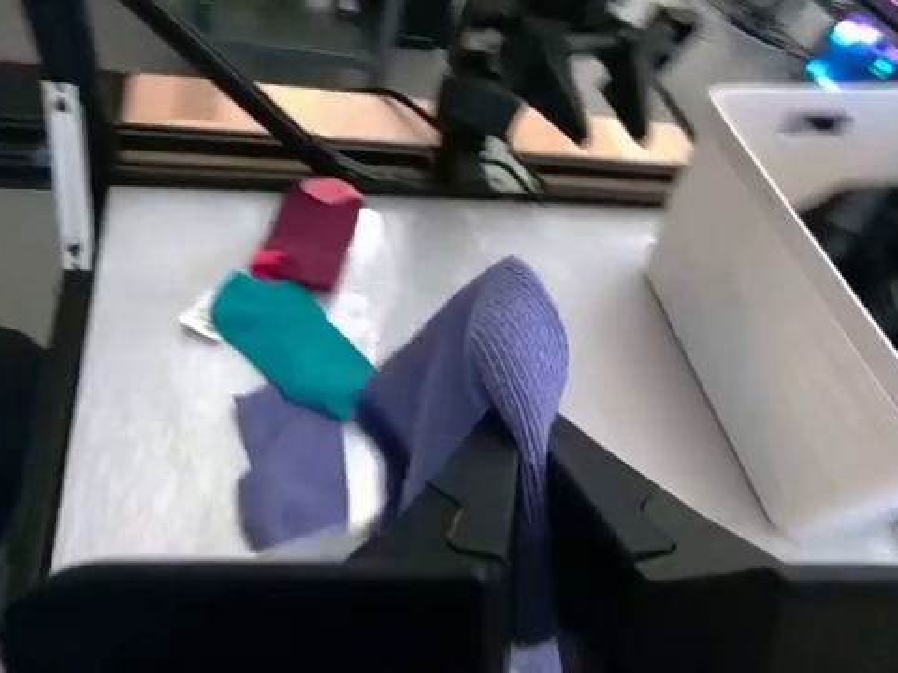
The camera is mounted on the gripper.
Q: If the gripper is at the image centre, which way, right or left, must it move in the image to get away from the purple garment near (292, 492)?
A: right
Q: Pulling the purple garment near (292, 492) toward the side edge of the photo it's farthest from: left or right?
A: right
